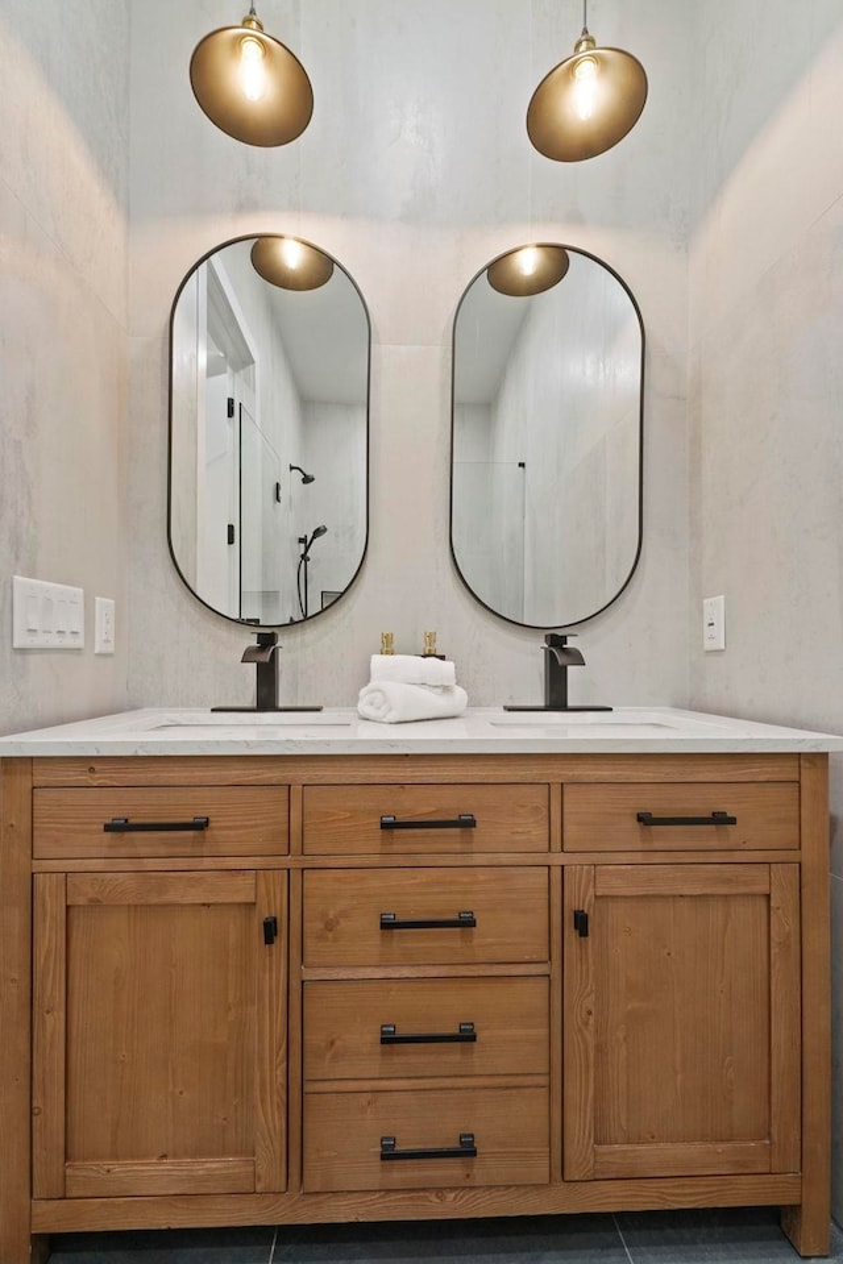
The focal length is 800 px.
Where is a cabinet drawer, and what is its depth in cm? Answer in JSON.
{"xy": [160, 820], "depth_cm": 131.7}
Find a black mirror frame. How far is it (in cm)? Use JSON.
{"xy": [369, 441], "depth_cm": 190.7}
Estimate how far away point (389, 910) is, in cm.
132.7
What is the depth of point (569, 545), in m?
1.917
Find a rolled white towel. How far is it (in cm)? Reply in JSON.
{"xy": [410, 702], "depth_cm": 160.4}
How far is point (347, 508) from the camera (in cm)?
189.6
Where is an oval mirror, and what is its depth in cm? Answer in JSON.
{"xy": [269, 429], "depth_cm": 188.6}
